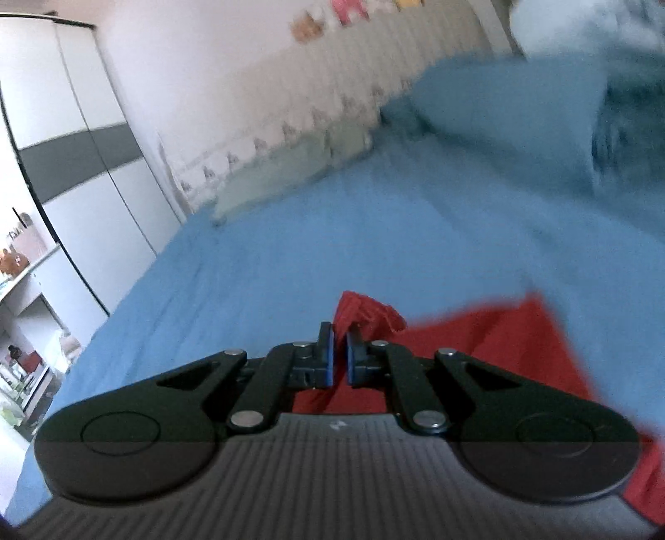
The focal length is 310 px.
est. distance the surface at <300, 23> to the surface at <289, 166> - 856 mm
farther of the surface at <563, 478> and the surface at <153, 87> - the surface at <153, 87>
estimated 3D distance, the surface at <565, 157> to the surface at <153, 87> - 1699 mm
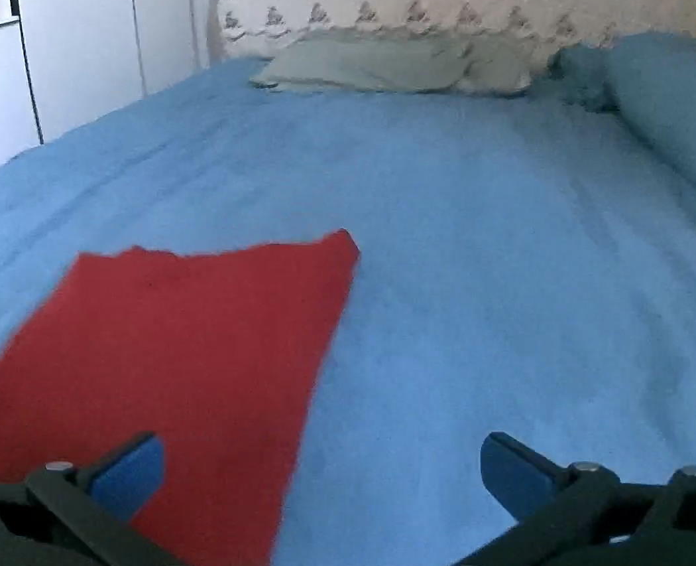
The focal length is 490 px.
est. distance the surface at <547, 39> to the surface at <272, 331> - 1455 mm
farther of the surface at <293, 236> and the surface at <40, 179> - the surface at <40, 179>
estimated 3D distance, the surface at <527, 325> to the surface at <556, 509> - 284 mm
